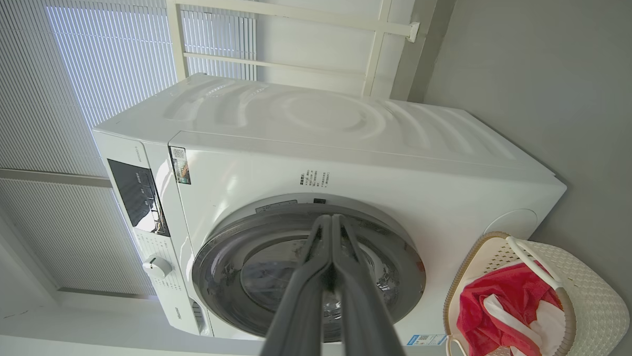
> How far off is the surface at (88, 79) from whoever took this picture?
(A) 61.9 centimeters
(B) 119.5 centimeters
(B) 119.5 centimeters
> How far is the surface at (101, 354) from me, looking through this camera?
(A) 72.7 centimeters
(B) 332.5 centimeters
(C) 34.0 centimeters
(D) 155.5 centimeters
(D) 155.5 centimeters
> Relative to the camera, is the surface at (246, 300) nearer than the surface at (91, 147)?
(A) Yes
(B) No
(A) Yes
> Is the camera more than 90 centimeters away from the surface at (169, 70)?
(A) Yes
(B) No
(A) Yes
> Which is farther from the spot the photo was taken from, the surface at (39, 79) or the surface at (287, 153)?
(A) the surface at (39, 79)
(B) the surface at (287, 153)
(A) the surface at (39, 79)
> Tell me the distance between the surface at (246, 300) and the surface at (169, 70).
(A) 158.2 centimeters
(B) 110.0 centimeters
(B) 110.0 centimeters
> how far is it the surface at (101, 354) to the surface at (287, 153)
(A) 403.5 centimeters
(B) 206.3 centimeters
(B) 206.3 centimeters
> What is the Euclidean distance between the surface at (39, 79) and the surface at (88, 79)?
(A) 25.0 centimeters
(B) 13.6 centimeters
(A) 25.0 centimeters
